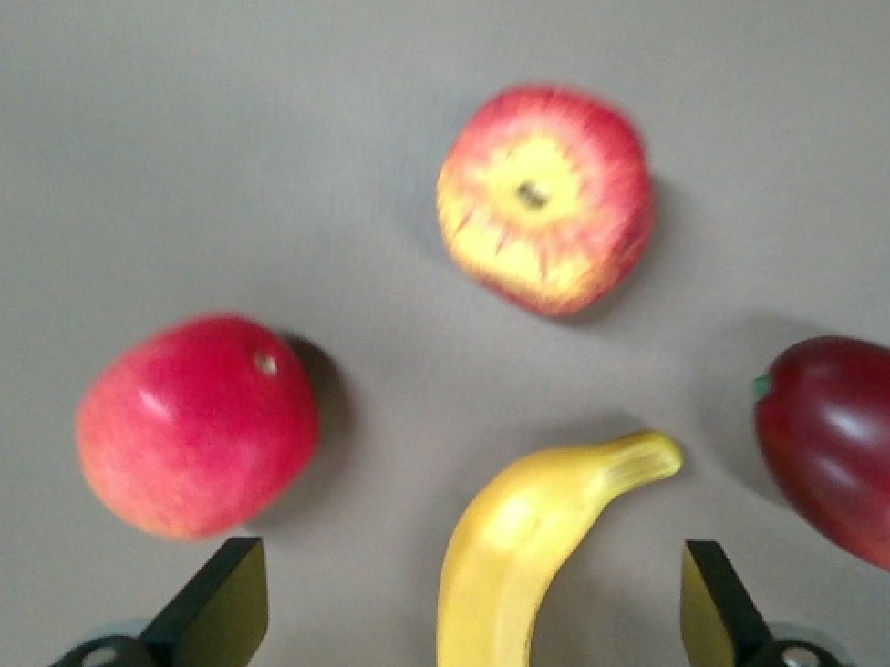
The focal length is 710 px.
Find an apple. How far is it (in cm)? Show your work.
Pixel: (542, 190)
Opposite edges: (456, 140), (642, 251)
Size in pixels = √((642 − 456)² + (251 − 140)²) = 217 px
True size ≈ 6.7 cm
Distance = focal length × true size / size in pixels = 710 × 6.7 / 217 = 21.9 cm
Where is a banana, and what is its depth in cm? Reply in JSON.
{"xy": [531, 518], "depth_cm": 23.3}
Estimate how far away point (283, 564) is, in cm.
28.7
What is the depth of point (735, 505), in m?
0.255
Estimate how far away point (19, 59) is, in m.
0.321
